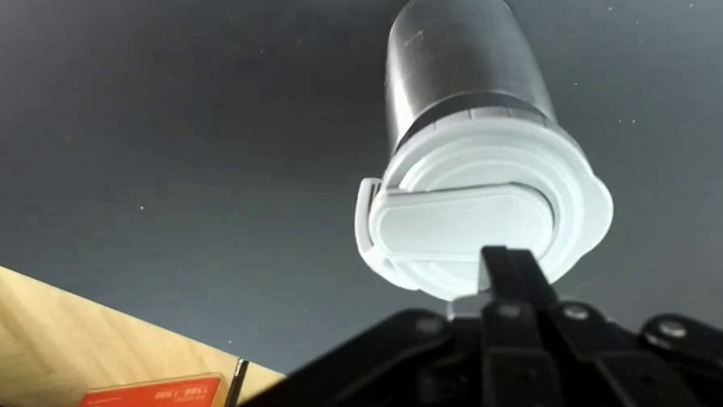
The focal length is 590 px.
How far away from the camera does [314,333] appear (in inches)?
23.54

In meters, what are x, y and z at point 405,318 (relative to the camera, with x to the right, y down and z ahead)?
(0.009, 0.024, 0.121)

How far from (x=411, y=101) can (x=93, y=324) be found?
5.392ft

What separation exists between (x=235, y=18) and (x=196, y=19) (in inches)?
1.14

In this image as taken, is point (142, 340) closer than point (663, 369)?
No

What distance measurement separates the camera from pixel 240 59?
456mm

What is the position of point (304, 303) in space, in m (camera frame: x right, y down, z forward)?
(-0.055, 0.098, 0.578)

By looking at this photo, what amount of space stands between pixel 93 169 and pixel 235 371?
4.144ft

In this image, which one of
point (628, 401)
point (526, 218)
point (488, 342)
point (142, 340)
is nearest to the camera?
point (628, 401)

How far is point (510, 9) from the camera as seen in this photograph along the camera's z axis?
0.403 metres

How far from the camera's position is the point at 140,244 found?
1.819ft

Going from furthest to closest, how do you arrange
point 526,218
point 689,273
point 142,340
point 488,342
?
1. point 142,340
2. point 689,273
3. point 526,218
4. point 488,342

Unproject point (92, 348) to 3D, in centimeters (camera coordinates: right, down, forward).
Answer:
(-76.3, 41.4, 172.9)

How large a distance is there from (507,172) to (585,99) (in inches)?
10.66

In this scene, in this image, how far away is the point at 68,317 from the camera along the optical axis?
65.89 inches

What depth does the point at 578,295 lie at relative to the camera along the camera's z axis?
552 millimetres

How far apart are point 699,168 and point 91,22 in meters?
0.488

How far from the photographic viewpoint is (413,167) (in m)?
0.223

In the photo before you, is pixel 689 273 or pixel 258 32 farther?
pixel 689 273

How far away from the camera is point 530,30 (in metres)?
0.427

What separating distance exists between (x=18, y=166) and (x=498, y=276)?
0.497 meters

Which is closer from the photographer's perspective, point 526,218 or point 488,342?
point 488,342

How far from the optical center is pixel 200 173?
511 mm
